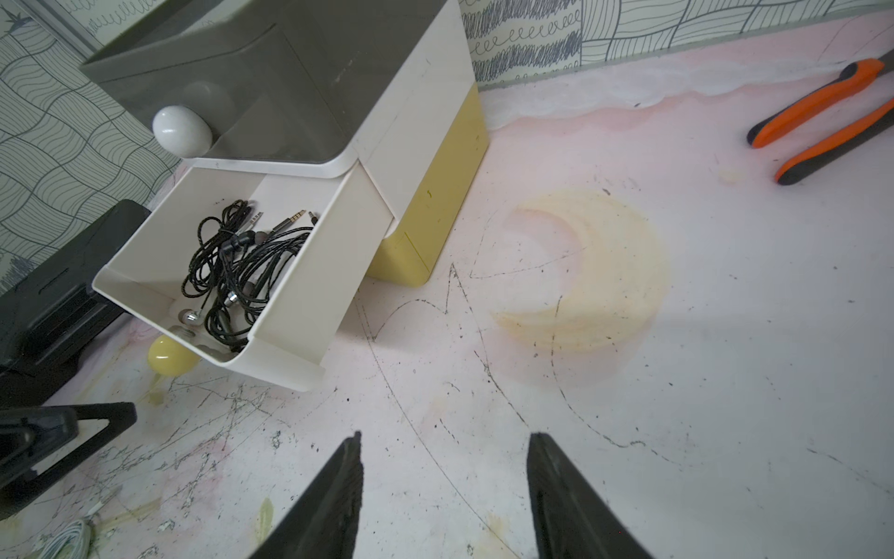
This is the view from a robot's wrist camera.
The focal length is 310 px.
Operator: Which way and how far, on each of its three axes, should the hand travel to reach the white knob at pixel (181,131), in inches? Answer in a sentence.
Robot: The displacement from the fingertips to the white knob at pixel (181,131) in the end-effector frame is 6.3 inches left, 3.0 inches up and 5.5 inches forward.
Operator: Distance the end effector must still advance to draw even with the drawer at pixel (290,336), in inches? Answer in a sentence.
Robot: Projected onto the approach axis, the distance from the fingertips to the drawer at pixel (290,336) comes to 3.1 inches.
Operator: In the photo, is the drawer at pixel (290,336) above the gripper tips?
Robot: Yes.
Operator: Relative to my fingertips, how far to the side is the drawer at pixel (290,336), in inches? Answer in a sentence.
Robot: Lining my fingers up with the drawer at pixel (290,336) takes a sideways move of 3.4 inches left.
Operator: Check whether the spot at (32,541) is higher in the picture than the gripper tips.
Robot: No.
